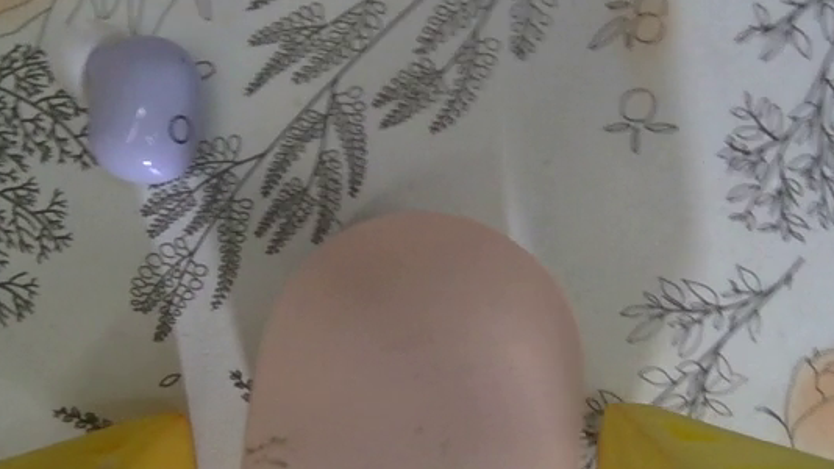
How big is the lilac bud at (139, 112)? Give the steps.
True span ≈ 2.1 cm
Opposite edges: (134, 181), (146, 35)
Apparent span = sqrt((146 - 134)^2 + (181 - 35)^2) = 146 px
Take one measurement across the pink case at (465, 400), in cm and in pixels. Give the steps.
True span ≈ 4.0 cm
Opposite edges: (250, 400), (583, 400)
Apparent span = 583 - 250 = 333 px
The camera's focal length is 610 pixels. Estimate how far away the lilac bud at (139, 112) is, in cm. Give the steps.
Depth = focal length * true span / apparent span = 610 * 2.1 / 146 = 8.8 cm
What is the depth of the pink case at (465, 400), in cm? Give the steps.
Depth = focal length * true span / apparent span = 610 * 4.0 / 333 = 7.3 cm
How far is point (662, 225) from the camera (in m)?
0.097
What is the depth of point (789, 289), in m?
0.097
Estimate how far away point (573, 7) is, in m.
0.099
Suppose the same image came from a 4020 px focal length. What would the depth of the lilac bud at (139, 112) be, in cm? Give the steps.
Depth = focal length * true span / apparent span = 4020 * 2.1 / 146 = 57.8 cm
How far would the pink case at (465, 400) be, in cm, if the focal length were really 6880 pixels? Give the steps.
Depth = focal length * true span / apparent span = 6880 * 4.0 / 333 = 82.6 cm
